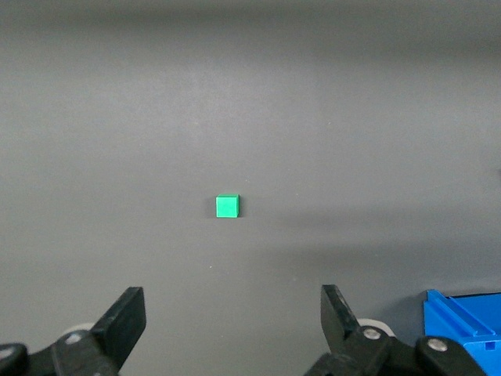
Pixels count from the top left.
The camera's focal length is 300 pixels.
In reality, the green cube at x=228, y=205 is 4.3 cm wide.
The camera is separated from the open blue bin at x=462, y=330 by 45.2 cm.
